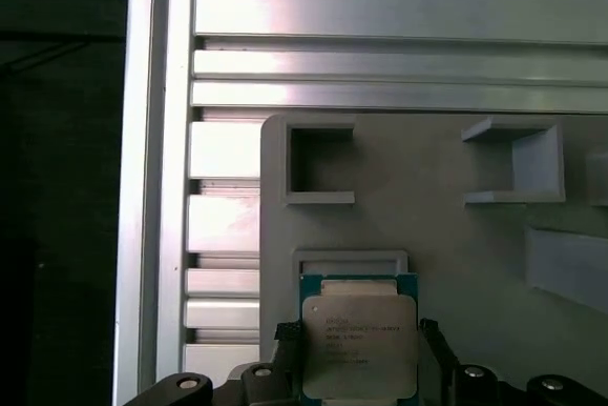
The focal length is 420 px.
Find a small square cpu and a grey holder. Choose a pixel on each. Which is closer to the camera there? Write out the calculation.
Small square cpu: at (360, 318), depth ~ 15.3 cm
Grey holder: at (536, 139), depth ~ 19.8 cm
Comparison: 15.3 < 19.8
Closer: small square cpu
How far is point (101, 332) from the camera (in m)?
1.03
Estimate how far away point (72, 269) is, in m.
1.04
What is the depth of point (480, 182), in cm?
22.2
